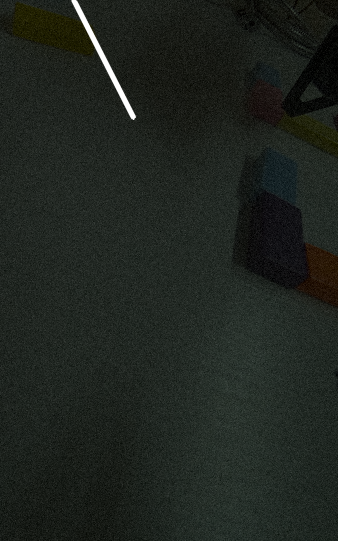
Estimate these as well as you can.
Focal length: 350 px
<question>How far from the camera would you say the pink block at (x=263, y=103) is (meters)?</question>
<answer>0.317 meters</answer>
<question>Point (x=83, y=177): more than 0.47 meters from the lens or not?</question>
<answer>Nope</answer>
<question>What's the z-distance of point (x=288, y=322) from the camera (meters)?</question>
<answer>0.197 meters</answer>
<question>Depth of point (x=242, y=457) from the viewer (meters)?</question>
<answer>0.151 meters</answer>
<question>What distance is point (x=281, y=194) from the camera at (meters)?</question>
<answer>0.237 meters</answer>
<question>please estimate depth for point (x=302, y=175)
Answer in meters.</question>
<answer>0.295 meters</answer>
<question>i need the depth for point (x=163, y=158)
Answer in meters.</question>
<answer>0.228 meters</answer>
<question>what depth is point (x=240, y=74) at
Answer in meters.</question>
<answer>0.372 meters</answer>
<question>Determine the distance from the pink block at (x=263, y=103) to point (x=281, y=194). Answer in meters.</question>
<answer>0.138 meters</answer>
